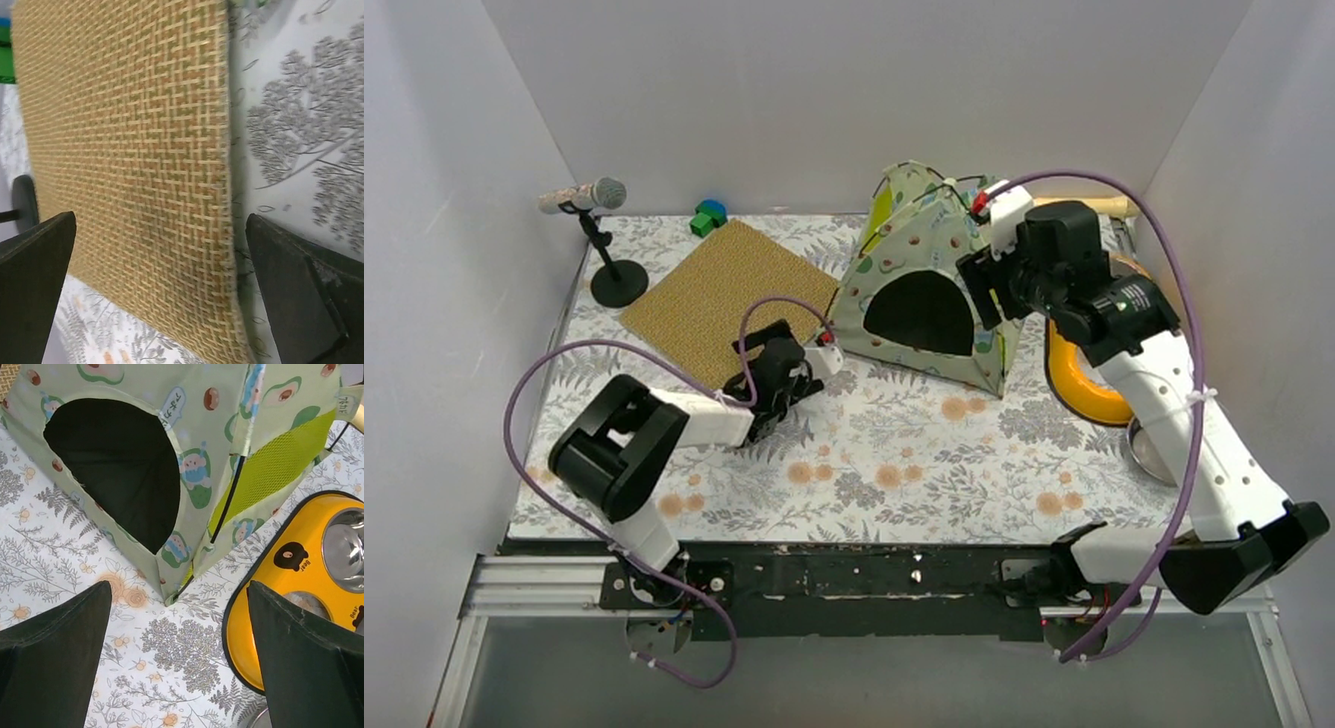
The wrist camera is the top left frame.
lens-to-mat located at (133, 152) distance	18.9cm
lens-to-surface at (53, 88) distance	27.7cm
lens-to-surface at (208, 155) distance	14.6cm
lens-to-surface at (88, 234) distance	25.7cm
lens-to-surface at (176, 131) distance	15.9cm
lens-to-surface at (337, 72) distance	11.7cm
